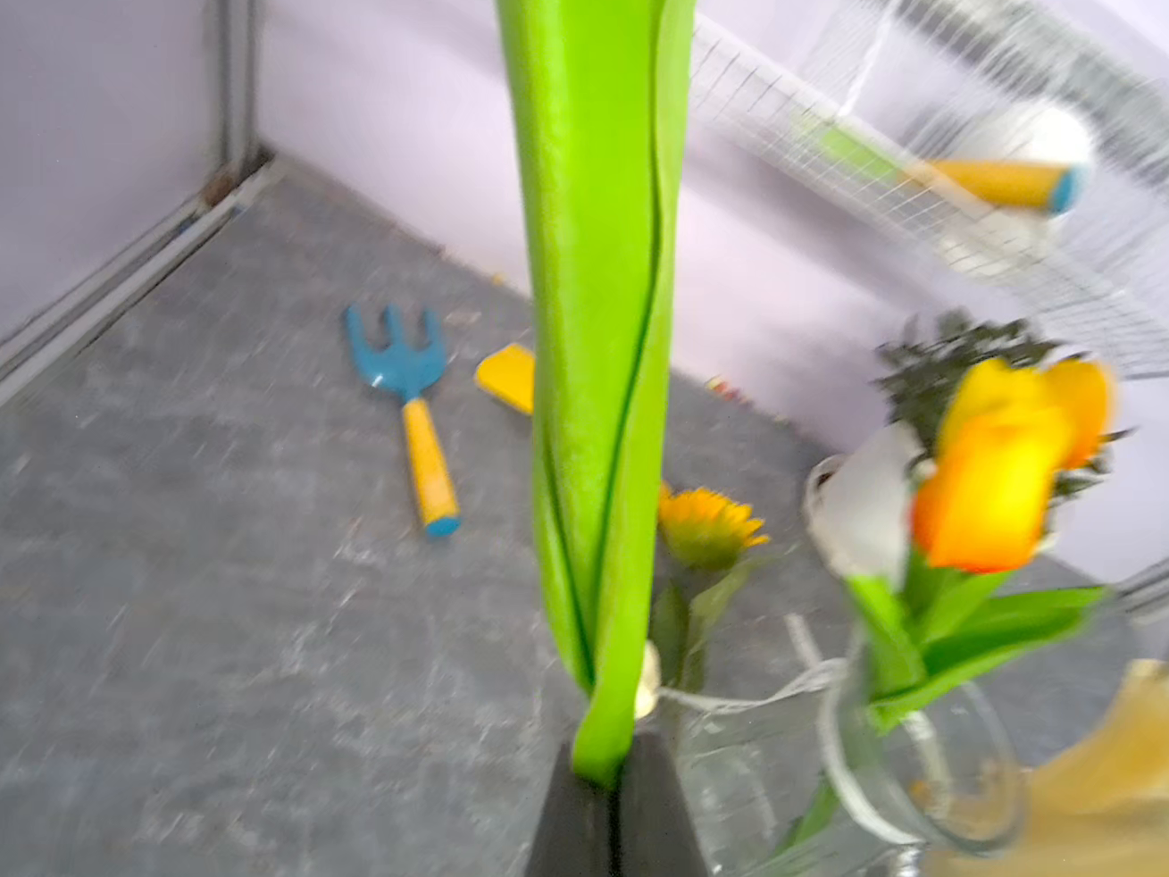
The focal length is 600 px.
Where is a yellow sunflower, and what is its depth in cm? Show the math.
Location: (711, 528)
Opposite edges: (710, 571), (715, 492)
Span in the image = sqrt((715 - 710)^2 + (571 - 492)^2) = 79 px
Physical span: about 6.0 cm
Distance from the camera = focal length * physical span / span in the image = 600 * 6.0 / 79 = 45.6 cm
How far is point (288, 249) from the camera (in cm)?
52.9
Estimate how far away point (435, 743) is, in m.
0.35
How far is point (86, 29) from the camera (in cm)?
40.6
